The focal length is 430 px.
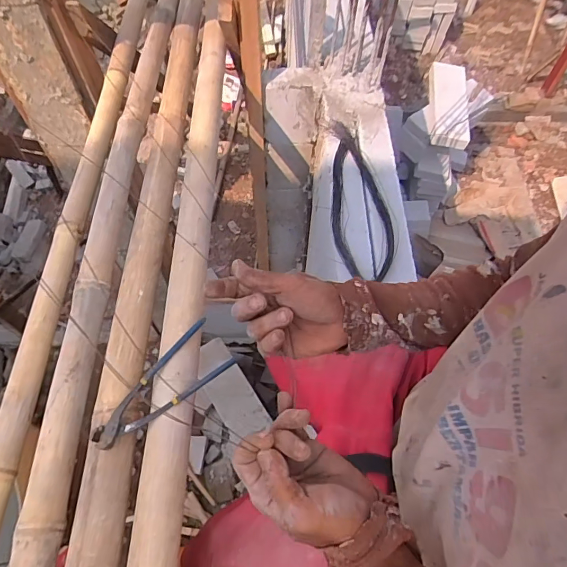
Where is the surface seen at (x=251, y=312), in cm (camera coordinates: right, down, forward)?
(-2.8, 2.6, 37.9)

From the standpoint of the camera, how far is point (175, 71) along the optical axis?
101.5cm

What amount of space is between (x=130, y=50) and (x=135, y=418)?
931mm

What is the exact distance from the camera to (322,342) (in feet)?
1.290

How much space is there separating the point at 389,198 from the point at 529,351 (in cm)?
69.6

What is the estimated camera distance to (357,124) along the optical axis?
104.5 centimetres

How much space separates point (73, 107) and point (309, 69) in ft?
2.080

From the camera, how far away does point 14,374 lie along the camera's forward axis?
0.650m

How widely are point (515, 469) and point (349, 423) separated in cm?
33.9

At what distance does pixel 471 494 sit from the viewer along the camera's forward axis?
32.6 centimetres

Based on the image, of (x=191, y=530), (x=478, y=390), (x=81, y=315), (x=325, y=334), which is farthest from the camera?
(x=191, y=530)

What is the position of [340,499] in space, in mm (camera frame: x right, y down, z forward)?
(42, 159, 312)

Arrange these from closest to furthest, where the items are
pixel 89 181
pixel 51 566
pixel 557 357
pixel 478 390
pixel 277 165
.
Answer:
pixel 557 357, pixel 478 390, pixel 51 566, pixel 89 181, pixel 277 165

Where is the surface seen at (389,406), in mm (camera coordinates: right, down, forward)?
(138, 160, 552)

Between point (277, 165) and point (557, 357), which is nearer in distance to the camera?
point (557, 357)

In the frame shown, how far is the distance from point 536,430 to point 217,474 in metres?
2.608

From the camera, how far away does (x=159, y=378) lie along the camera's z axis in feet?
2.051

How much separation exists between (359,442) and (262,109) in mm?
953

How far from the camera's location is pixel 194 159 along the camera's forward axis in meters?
0.828

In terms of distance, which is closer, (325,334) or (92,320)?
(325,334)

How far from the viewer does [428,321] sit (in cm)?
41.8

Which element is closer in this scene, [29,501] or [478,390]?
[478,390]

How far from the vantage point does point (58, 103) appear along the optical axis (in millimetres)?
1114
